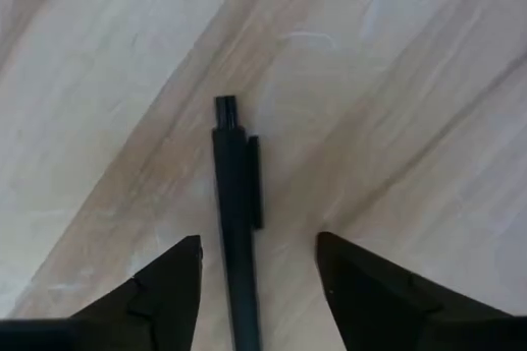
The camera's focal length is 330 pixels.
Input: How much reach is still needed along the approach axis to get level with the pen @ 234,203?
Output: 6 millimeters
